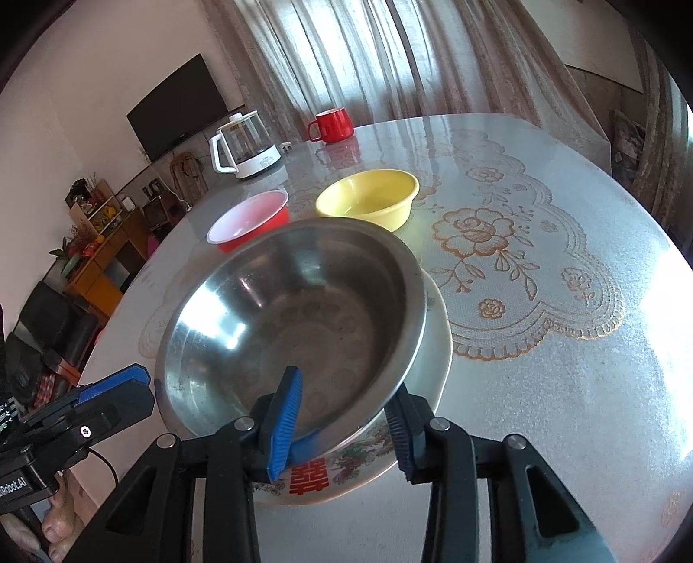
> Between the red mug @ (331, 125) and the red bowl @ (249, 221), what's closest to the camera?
the red bowl
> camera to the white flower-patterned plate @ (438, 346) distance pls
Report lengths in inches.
5.0 inches
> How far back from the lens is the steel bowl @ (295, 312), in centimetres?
20.9 centimetres
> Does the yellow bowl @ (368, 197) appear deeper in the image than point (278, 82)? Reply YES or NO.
NO
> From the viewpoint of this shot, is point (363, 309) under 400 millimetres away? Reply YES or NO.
YES
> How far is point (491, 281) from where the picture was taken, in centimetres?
19.0 centimetres
